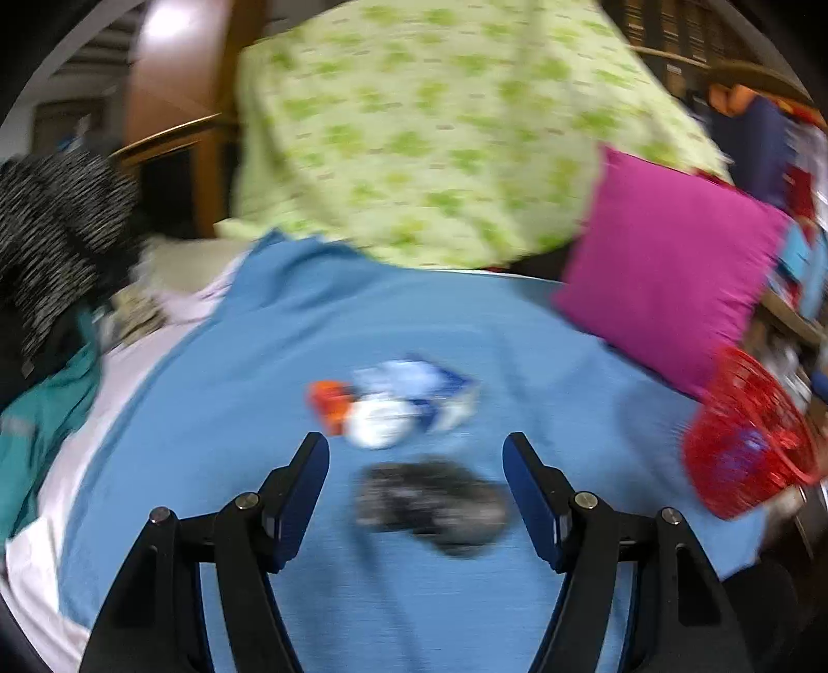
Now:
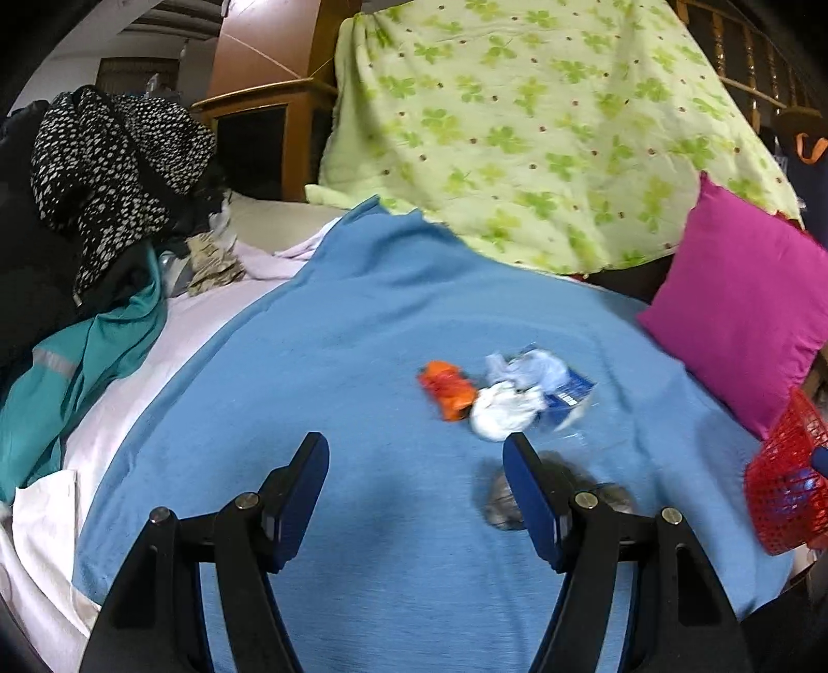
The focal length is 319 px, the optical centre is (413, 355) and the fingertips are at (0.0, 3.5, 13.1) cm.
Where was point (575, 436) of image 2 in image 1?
[456, 435]
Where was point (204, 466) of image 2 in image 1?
[142, 497]
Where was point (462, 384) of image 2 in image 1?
[344, 400]
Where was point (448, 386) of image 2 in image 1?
[333, 403]
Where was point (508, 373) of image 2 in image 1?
[385, 384]
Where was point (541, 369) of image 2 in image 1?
[410, 376]
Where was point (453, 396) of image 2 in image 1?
[337, 412]
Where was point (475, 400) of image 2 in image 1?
[356, 413]
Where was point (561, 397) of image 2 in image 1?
[432, 400]
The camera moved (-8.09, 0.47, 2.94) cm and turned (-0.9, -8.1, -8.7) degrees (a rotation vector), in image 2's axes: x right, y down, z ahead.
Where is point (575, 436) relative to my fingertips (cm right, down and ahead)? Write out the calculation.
Same point in image 1: (456, 435)
Lens distortion: too large to triangulate
Estimated depth: about 28.5 cm
Right of the camera: about 16.4 cm
Down from the camera: about 8.2 cm
Offset = (right, down, depth) - fingertips = (16.4, 8.2, 28.5) - (0.0, 3.5, 13.1) = (16.4, 4.7, 15.4) cm
Between the fingers? no
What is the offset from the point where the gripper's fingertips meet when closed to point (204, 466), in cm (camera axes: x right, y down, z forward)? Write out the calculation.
Same point in image 1: (142, 497)
Lens distortion: too large to triangulate
Estimated depth: about 21.3 cm
Right of the camera: about -17.6 cm
Down from the camera: about 9.2 cm
Offset = (right, down, depth) - fingertips = (-17.6, 9.2, 21.3) - (0.0, 3.5, 13.1) = (-17.6, 5.7, 8.2) cm
Between the fingers? no
